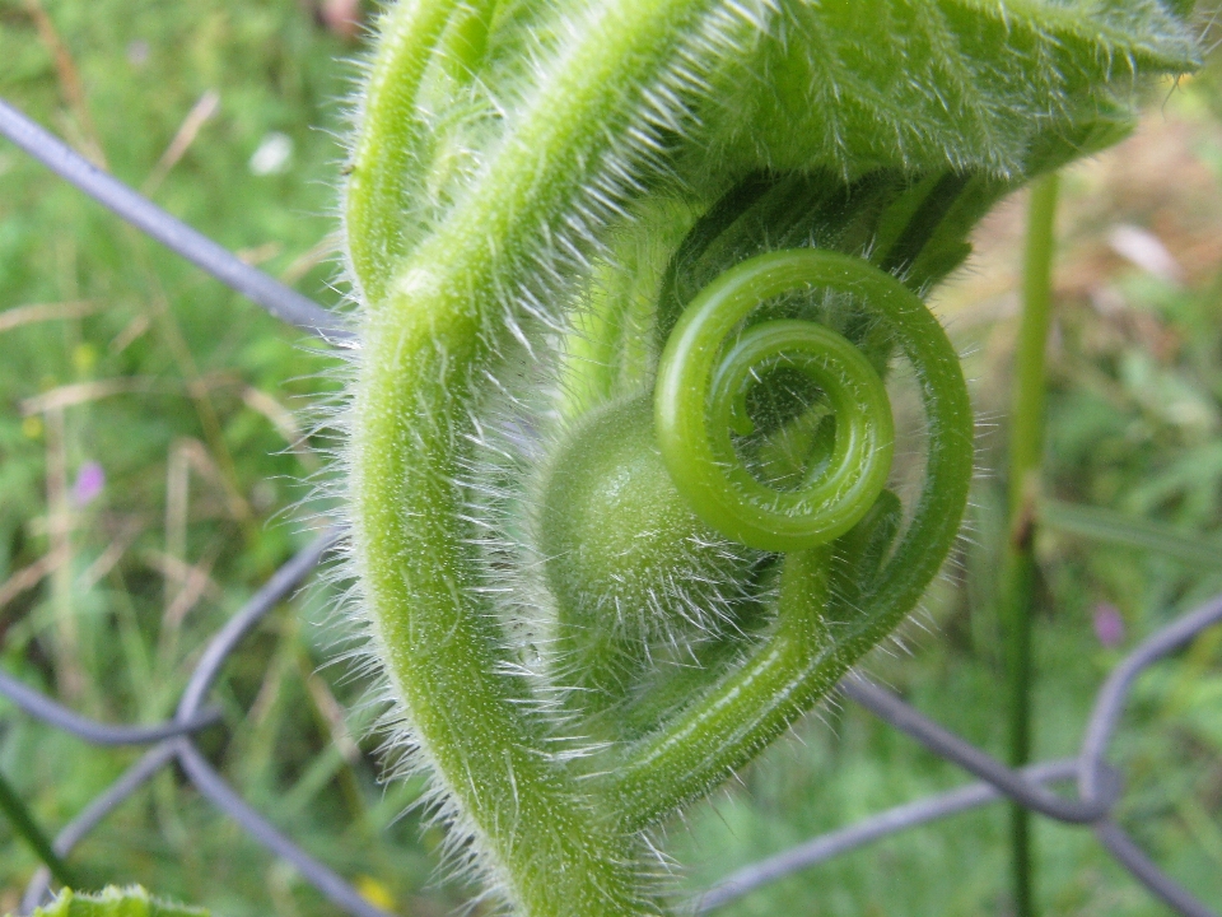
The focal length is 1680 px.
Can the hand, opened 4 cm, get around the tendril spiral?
yep
